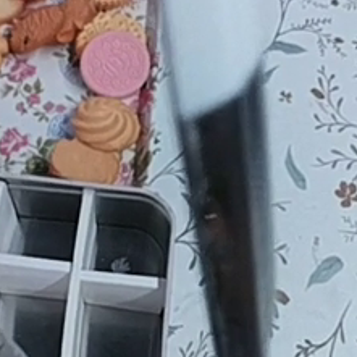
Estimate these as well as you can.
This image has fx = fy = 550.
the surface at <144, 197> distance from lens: 26.7cm
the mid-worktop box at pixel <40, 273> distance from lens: 24.9cm
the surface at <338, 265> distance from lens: 32.1cm
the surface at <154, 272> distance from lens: 29.3cm
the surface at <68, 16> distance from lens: 35.1cm
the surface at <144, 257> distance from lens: 29.3cm
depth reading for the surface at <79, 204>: 27.8cm
